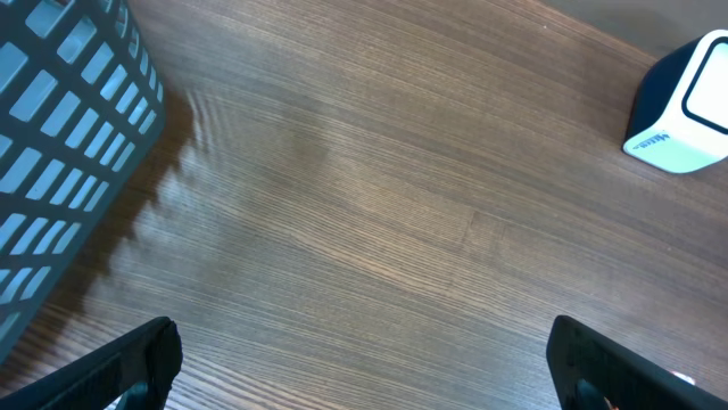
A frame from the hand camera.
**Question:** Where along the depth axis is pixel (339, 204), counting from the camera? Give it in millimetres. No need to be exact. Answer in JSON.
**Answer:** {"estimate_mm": 363}

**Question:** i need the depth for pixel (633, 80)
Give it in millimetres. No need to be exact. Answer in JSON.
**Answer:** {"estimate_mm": 447}

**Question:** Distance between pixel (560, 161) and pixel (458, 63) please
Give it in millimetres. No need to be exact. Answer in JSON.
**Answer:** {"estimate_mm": 157}

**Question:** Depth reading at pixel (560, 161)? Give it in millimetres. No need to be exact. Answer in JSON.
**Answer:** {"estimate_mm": 410}

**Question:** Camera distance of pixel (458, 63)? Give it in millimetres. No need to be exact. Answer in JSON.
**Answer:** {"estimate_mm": 412}

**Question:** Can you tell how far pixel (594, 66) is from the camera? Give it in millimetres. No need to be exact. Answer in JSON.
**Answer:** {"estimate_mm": 441}

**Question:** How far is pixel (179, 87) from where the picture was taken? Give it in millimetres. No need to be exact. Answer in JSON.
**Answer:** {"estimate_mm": 358}

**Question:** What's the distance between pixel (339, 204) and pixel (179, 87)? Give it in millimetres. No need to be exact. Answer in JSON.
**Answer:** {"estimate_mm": 194}

